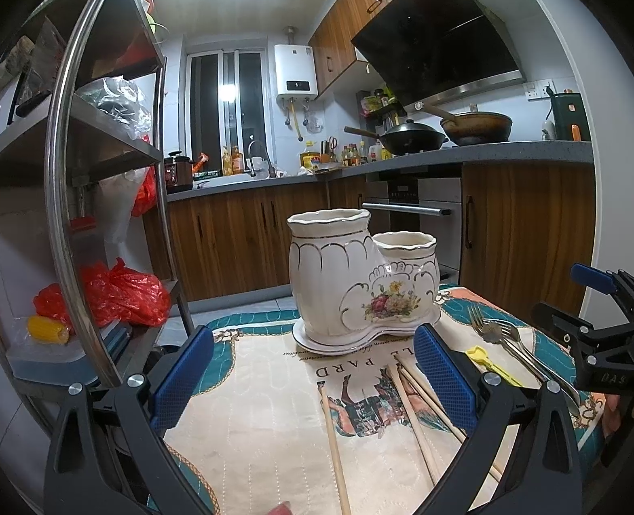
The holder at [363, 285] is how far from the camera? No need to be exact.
Approx. 0.2m.
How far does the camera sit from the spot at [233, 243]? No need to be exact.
Approx. 1.5m.
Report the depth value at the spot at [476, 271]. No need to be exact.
Approx. 0.6m.
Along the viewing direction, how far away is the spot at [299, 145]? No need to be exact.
Approx. 2.0m.
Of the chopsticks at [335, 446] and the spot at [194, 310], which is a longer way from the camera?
The spot at [194, 310].
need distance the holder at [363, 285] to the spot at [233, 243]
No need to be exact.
Approx. 1.4m.
